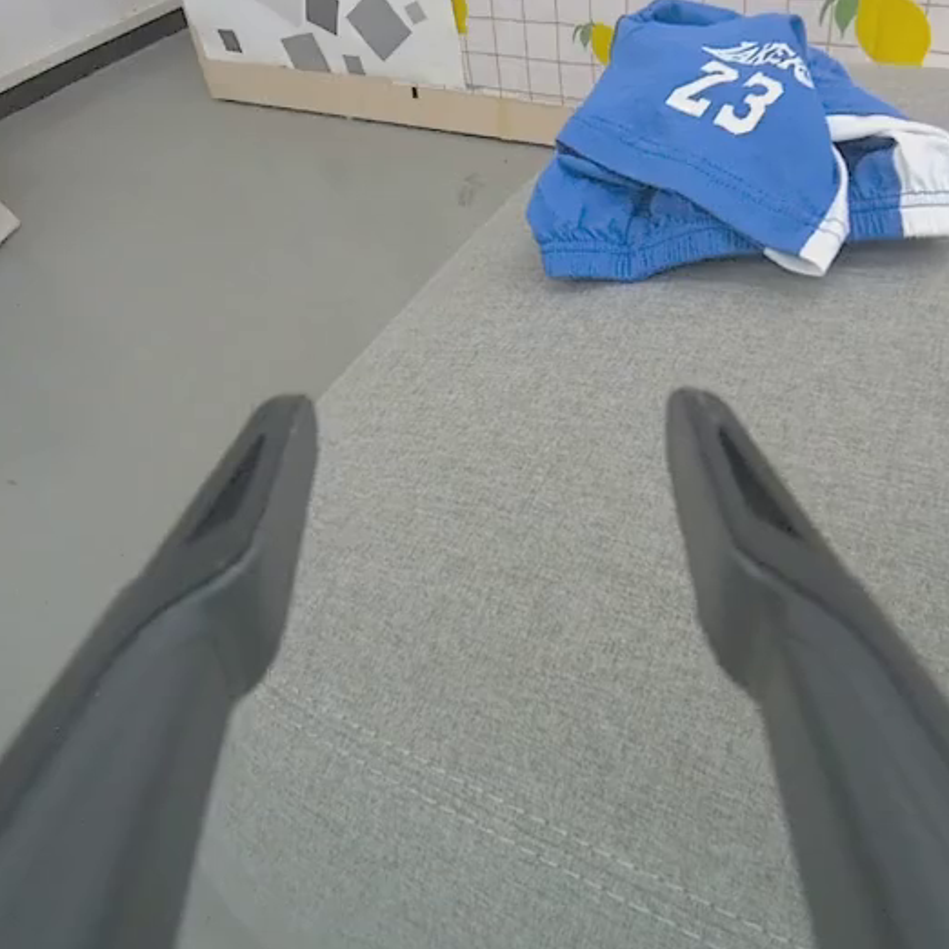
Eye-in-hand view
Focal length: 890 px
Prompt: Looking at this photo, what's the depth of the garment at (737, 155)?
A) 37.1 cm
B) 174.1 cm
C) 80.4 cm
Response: A) 37.1 cm

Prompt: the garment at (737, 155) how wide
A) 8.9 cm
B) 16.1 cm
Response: B) 16.1 cm

